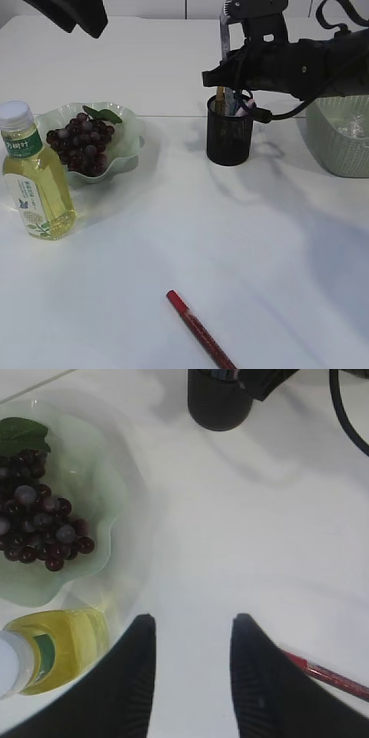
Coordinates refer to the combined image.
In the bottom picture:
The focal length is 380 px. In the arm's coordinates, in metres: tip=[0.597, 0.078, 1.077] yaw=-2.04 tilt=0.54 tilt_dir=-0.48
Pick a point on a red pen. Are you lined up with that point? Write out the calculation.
Red pen: at (336, 679)
Where the gripper would land: (187, 616)
Offset right in the picture ≈ 0.160 m
Offset up in the picture ≈ -0.064 m
Picture right, in the arm's axes = (cos(yaw), sin(yaw)) = (cos(-2.04), sin(-2.04)) = (-0.452, -0.892)
Picture up, in the arm's axes = (-sin(yaw), cos(yaw)) = (0.892, -0.452)
Move = offset right × picture right + offset up × picture up = 0.160 × (-0.452, -0.892) + (-0.064) × (0.892, -0.452) = (-0.129, -0.114) m
Goal = tip + move = (0.597, 0.078) + (-0.129, -0.114) = (0.468, -0.036) m
Distance to move = √((-0.129)² + (-0.114)²) = 0.172 m
Lined up (within 0.02 m)? 0.172 ≥ 0.02, so no
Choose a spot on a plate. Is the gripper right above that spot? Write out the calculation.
Plate: at (105, 470)
Where the gripper would land: (187, 616)
Offset right in the picture ≈ -0.092 m
Offset up in the picture ≈ 0.156 m
Picture right, in the arm's axes = (cos(yaw), sin(yaw)) = (cos(-2.04), sin(-2.04)) = (-0.452, -0.892)
Picture up, in the arm's axes = (-sin(yaw), cos(yaw)) = (0.892, -0.452)
Move = offset right × picture right + offset up × picture up = -0.092 × (-0.452, -0.892) + 0.156 × (0.892, -0.452) = (0.181, 0.012) m
Goal = tip + move = (0.597, 0.078) + (0.181, 0.012) = (0.778, 0.090) m
Distance to move = √(0.181² + 0.012²) = 0.181 m
Lined up (within 0.02 m)? 0.181 ≥ 0.02, so no
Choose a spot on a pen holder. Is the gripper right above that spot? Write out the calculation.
Pen holder: at (218, 404)
Where the gripper would land: (187, 616)
Offset right in the picture ≈ 0.031 m
Offset up in the picture ≈ 0.226 m
Picture right, in the arm's axes = (cos(yaw), sin(yaw)) = (cos(-2.04), sin(-2.04)) = (-0.452, -0.892)
Picture up, in the arm's axes = (-sin(yaw), cos(yaw)) = (0.892, -0.452)
Move = offset right × picture right + offset up × picture up = 0.031 × (-0.452, -0.892) + 0.226 × (0.892, -0.452) = (0.188, -0.130) m
Goal = tip + move = (0.597, 0.078) + (0.188, -0.130) = (0.785, -0.052) m
Distance to move = √(0.188² + (-0.130)²) = 0.229 m
Lined up (within 0.02 m)? 0.229 ≥ 0.02, so no
